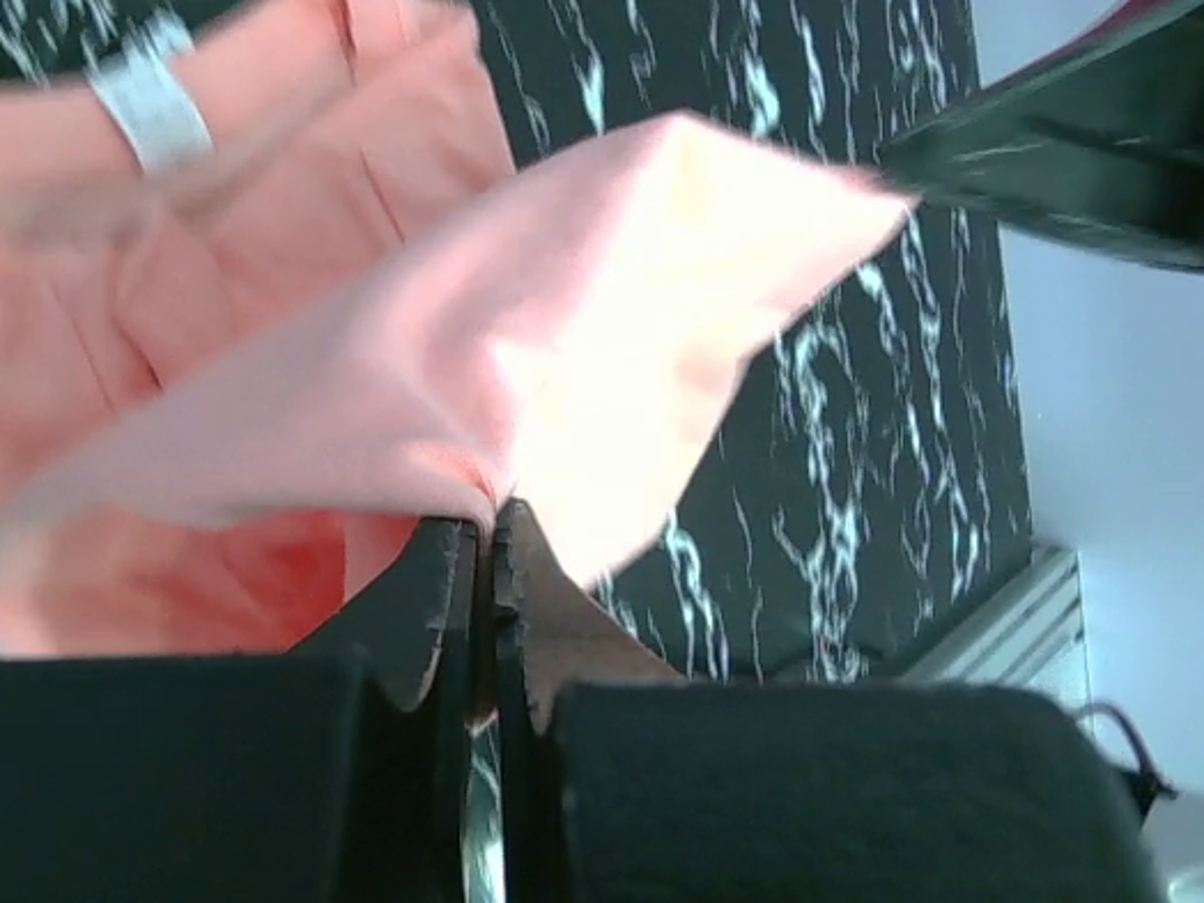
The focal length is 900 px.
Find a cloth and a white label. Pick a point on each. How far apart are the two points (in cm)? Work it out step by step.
Cloth: pixel (65, 348), depth ≈ 26.6 cm
White label: pixel (166, 132), depth ≈ 29.1 cm
Difference in the image plane ≈ 7.5 cm
Depth difference = 29.1 - 26.6 = 2.5 cm
Straight-line distance = √(difference in the image plane² + depth difference²) = √(7.5² + 2.5²) = 7.9 cm
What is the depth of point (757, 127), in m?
0.477
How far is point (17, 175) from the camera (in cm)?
26.5
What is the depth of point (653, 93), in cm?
42.9
